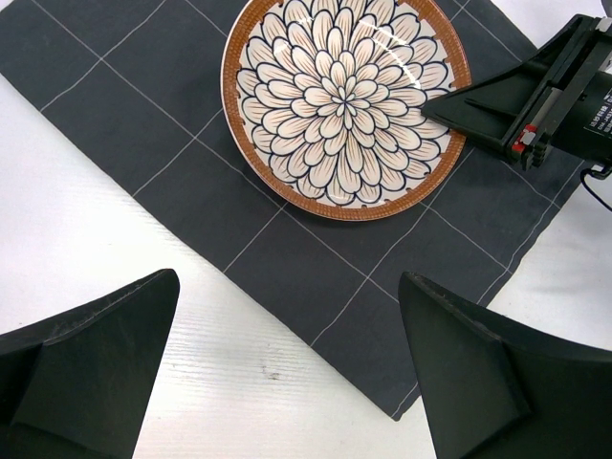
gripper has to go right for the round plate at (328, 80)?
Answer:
yes
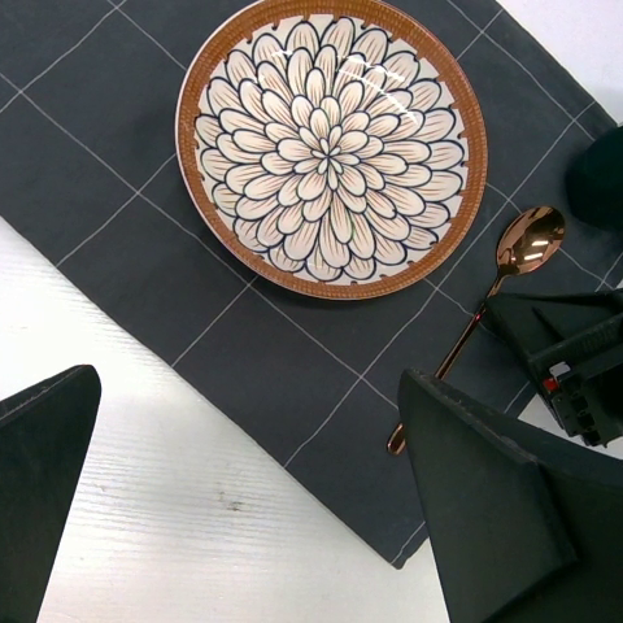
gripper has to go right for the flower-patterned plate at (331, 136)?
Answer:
yes
